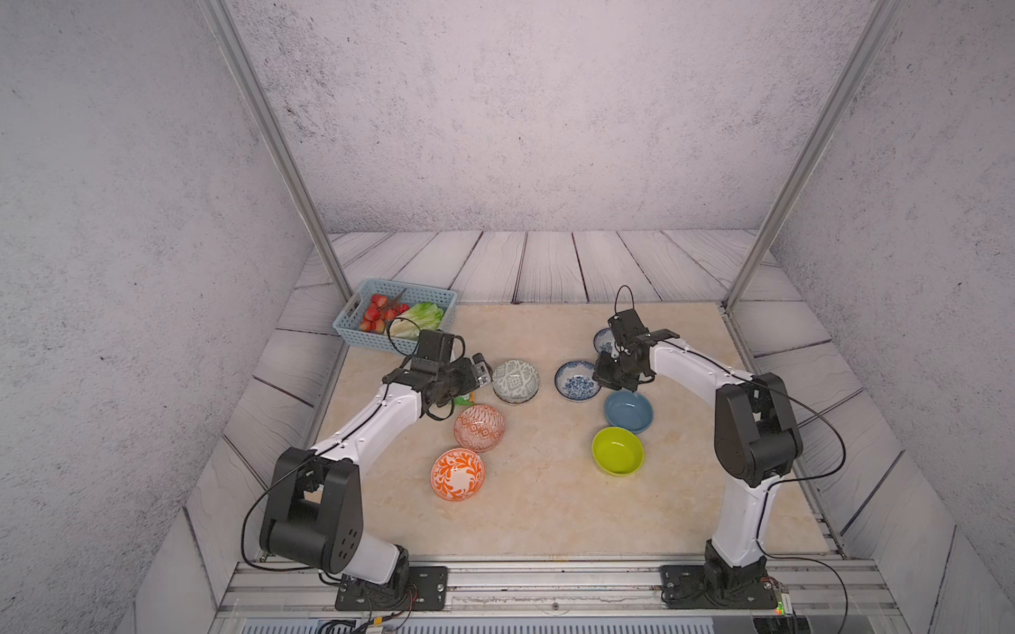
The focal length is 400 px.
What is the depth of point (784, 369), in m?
1.038
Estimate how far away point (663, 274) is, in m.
1.193
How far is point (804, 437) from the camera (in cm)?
96.1
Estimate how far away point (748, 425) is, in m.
0.524
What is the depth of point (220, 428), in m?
0.722
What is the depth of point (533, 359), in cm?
111.2
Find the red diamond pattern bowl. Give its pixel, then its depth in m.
(479, 428), 0.955 m
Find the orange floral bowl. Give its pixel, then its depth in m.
(458, 474), 0.881 m
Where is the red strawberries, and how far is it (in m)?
(380, 310), 1.165 m
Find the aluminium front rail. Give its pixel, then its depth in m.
(556, 589), 0.757 m
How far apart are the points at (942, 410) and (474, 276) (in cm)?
102.9
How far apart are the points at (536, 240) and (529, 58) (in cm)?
42.4
